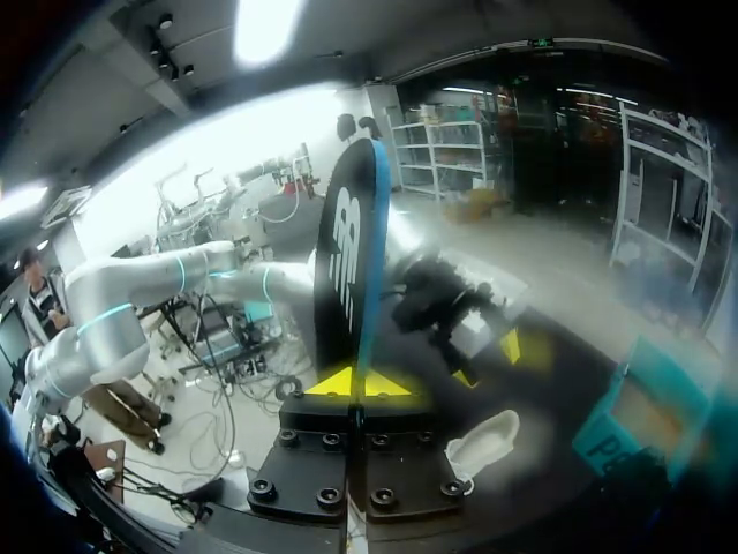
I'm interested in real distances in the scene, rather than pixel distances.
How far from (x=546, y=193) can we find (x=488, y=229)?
2.069 meters

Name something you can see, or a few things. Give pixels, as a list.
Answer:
- insole (352, 260)

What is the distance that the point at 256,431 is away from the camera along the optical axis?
124.0cm

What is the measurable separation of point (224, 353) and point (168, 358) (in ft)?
3.448

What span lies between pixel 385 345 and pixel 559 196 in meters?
4.929

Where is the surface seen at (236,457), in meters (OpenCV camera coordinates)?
(-0.773, 1.101, 1.063)

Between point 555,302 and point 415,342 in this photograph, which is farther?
point 555,302

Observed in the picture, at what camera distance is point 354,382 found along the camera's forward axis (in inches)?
3.68

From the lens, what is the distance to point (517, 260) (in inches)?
87.16

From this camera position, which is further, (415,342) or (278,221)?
(278,221)

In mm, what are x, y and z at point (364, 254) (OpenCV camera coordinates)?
(1, -10, 94)

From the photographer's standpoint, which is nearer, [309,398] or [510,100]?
[309,398]

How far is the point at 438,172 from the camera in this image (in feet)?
13.105

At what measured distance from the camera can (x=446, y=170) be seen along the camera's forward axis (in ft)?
12.789

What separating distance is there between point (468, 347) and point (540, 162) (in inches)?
179.24

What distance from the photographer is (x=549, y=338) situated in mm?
545

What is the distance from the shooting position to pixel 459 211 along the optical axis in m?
3.066

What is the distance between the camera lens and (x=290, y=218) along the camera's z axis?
2252 millimetres
